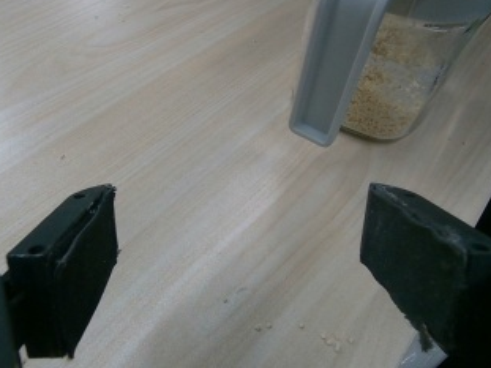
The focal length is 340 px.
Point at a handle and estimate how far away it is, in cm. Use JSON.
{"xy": [344, 19], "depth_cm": 12.3}
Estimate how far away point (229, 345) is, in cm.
12.6
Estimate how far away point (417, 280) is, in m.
0.073
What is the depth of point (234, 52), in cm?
24.3
